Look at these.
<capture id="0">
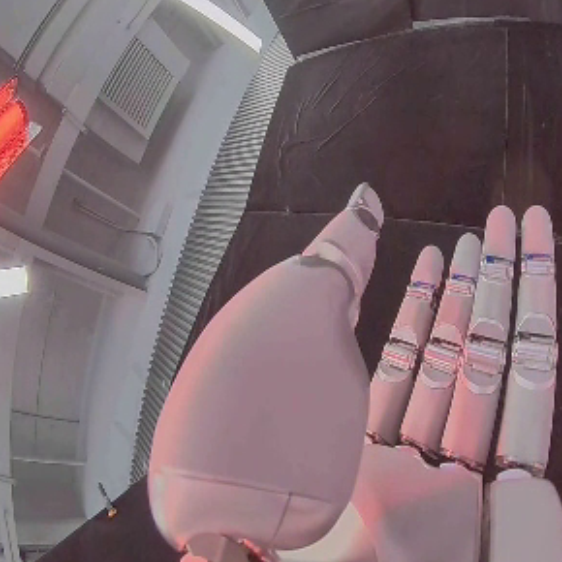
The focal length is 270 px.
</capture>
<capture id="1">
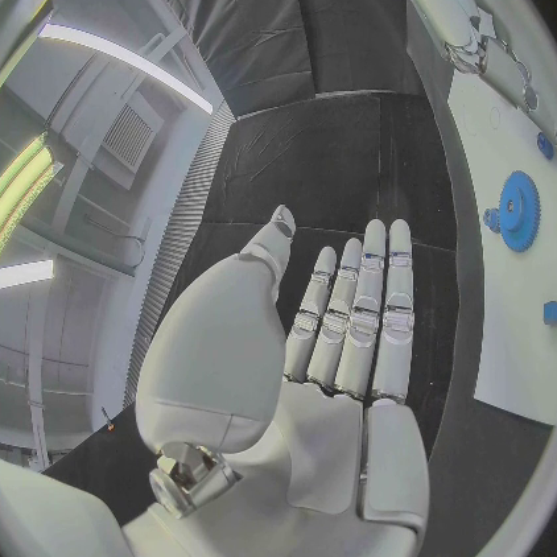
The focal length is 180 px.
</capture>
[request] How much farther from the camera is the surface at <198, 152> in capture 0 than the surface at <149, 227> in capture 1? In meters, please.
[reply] 0.37 m
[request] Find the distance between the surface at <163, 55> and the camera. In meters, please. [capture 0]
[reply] 1.64 m
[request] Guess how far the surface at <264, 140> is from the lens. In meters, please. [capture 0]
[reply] 1.26 m
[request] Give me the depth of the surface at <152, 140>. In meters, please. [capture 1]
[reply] 1.40 m
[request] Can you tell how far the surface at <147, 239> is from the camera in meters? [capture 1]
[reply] 1.30 m
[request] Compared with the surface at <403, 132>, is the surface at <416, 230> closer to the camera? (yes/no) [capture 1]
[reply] Yes
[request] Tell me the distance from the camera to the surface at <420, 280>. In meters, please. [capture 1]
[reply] 0.55 m
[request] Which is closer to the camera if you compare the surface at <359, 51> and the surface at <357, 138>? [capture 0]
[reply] The surface at <357, 138>
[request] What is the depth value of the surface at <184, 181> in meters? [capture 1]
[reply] 1.38 m
